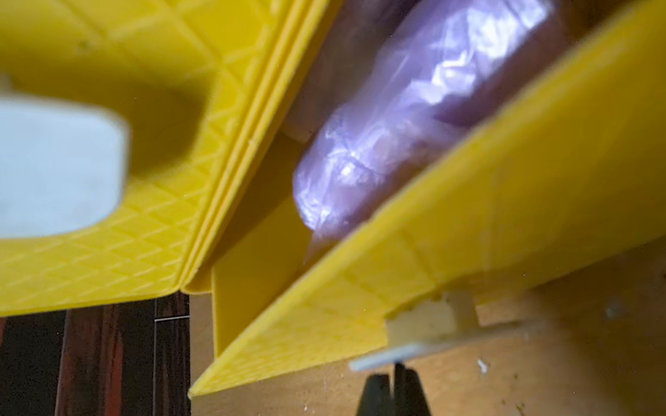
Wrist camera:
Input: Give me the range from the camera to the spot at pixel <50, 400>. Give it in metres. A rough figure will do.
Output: It's roughly 0.58 m from the lens.
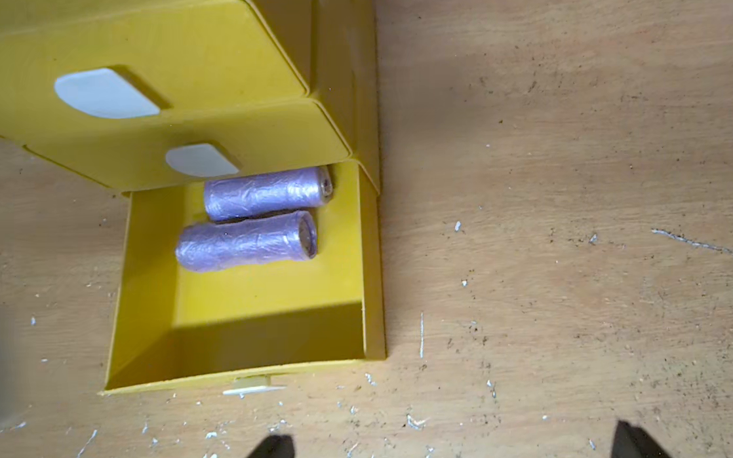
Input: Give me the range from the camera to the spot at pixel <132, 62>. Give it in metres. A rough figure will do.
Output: It's roughly 0.22 m from the lens.
